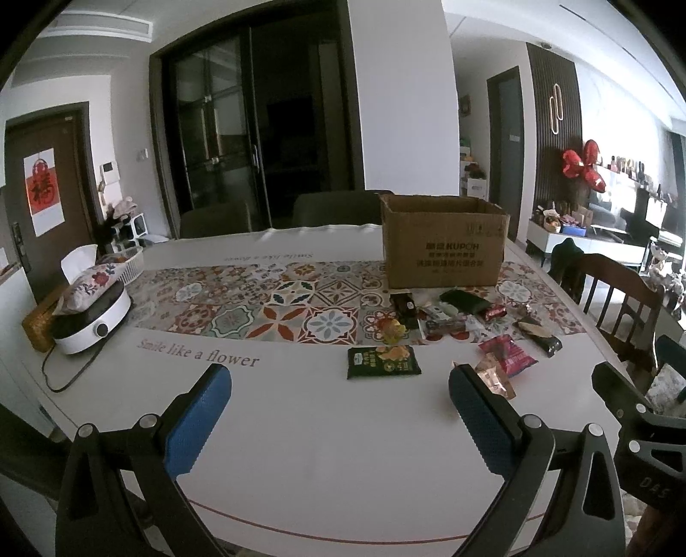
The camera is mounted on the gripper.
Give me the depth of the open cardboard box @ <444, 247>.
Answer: 43.8 cm
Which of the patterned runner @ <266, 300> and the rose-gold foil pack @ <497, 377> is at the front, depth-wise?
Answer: the rose-gold foil pack
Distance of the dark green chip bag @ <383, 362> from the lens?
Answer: 32.6 cm
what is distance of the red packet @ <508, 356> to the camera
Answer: 28.7 cm
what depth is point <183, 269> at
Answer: 69.7 cm
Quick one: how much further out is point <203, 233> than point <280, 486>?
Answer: 78.2 cm
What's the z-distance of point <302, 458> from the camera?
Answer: 22.9 cm
